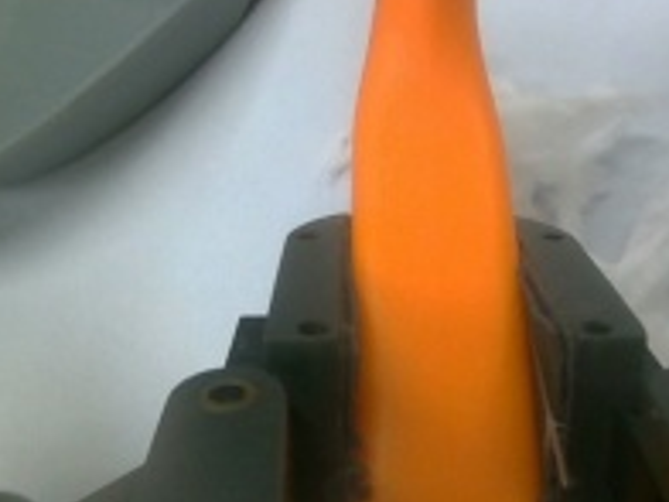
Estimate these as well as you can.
How far into the scene is the spot at pixel 663,315, counting from the camera? Give it in centimeters.
=> 14.2 cm
please estimate depth for the orange handle
Give it in centimeters. If it isn't there, say "unknown".
=> 8.3 cm
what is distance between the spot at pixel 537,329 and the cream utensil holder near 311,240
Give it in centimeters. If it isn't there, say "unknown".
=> unknown
How distant is the spot at pixel 165,110 from the spot at pixel 407,220? Give it in centimeters.
=> 17.2 cm
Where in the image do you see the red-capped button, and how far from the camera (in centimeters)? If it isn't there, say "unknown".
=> unknown
